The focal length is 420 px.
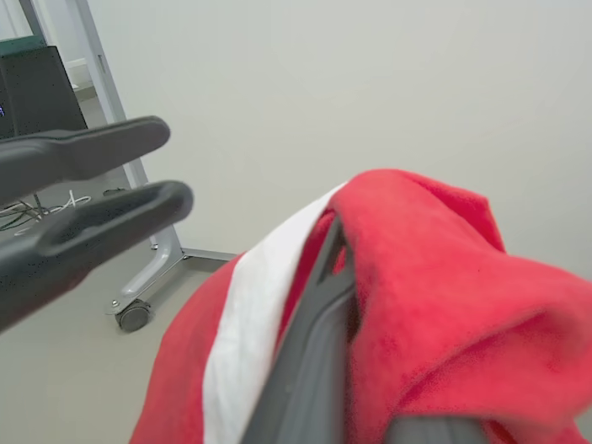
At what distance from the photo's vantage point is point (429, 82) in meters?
0.57

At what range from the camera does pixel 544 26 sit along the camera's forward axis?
469mm

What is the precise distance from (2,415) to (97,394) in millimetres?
163

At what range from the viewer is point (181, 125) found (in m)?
0.82

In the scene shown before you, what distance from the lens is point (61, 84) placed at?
2.08 meters

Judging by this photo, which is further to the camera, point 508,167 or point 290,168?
point 290,168

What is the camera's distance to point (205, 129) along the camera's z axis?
0.81m

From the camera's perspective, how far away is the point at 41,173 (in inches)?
4.97

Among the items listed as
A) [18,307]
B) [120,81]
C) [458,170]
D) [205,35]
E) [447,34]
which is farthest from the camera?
[120,81]

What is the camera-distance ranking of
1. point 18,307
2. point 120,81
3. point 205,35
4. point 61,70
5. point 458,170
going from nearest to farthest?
point 18,307 → point 458,170 → point 205,35 → point 120,81 → point 61,70

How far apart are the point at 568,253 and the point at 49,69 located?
2227 mm

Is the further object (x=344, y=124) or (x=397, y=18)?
(x=344, y=124)

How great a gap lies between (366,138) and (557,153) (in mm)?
294

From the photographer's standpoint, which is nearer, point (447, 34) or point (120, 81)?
point (447, 34)

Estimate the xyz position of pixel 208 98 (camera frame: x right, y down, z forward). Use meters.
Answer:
(-0.156, -0.222, 0.765)

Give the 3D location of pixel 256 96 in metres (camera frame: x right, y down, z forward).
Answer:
(-0.068, -0.215, 0.718)

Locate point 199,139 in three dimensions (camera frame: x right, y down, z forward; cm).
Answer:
(-18.3, -15.8, 82.3)

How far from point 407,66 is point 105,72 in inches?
23.15

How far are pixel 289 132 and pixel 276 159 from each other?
0.06 m

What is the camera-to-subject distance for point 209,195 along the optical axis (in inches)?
35.09

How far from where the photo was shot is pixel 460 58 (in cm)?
53.7

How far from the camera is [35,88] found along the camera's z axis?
6.486 ft

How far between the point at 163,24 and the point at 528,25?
22.93 inches
